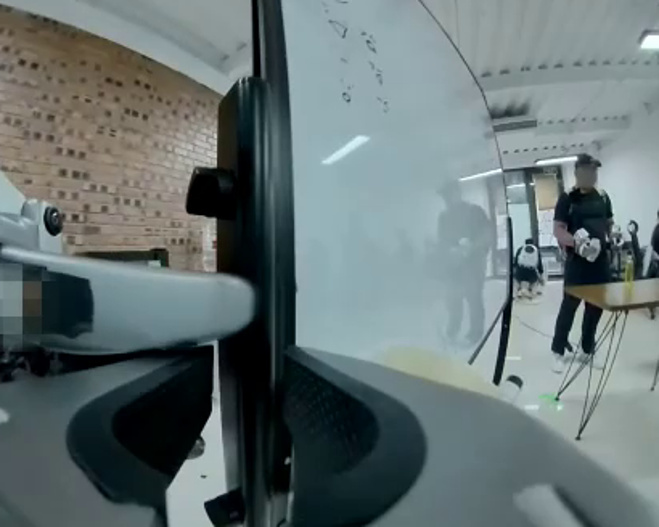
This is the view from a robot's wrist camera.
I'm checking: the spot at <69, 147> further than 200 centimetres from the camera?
No
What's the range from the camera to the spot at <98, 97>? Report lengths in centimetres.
72.2
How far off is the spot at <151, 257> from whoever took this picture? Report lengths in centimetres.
89.7
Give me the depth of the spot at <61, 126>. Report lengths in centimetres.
59.1
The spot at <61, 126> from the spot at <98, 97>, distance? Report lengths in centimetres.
27.9
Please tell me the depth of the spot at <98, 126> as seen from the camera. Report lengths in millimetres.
765
